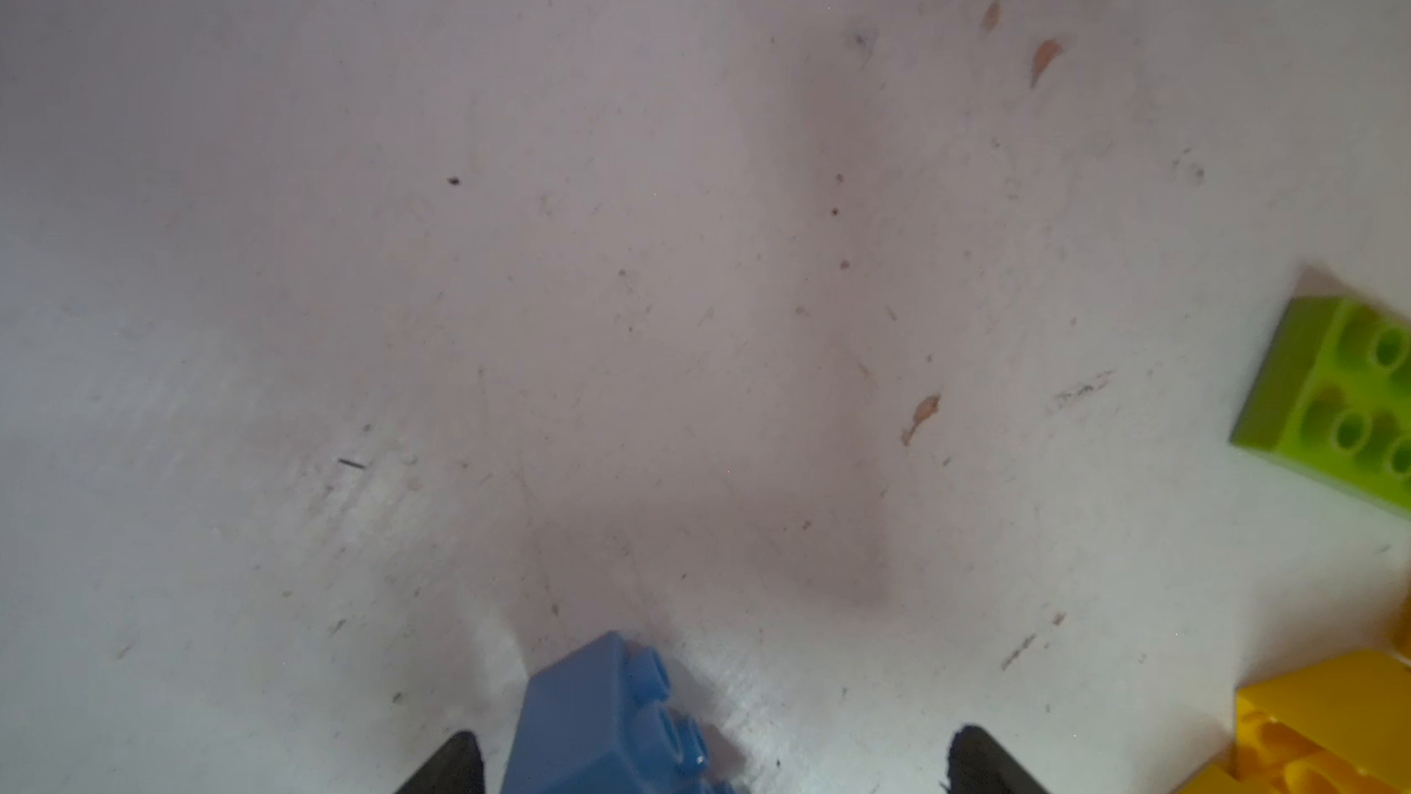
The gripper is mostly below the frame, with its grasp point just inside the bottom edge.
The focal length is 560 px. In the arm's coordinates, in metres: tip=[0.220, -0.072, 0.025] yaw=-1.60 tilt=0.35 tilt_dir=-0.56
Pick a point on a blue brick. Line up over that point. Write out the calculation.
Blue brick: at (622, 791)
Where the gripper would land: (703, 772)
Error right in the image ≈ -0.013 m
Error up in the image ≈ 0.007 m (as if seen from straight overhead; perspective puts the point's pixel below the landing spot)
Image right, in the arm's axes = (cos(yaw), sin(yaw)) = (cos(-1.60), sin(-1.60)) = (-0.029, -1.000)
Image up, in the arm's axes = (-sin(yaw), cos(yaw)) = (1.000, -0.029)
Move = error right × image right + error up × image up = -0.013 × (-0.029, -1.000) + 0.007 × (1.000, -0.029) = (0.007, 0.013) m
New position = tip + move = (0.220, -0.072) + (0.007, 0.013) = (0.227, -0.059) m
Length of the move = √(0.007² + 0.013²) = 0.015 m
Lined up before the move (within 0.02 m)? 0.015 < 0.02, so yes
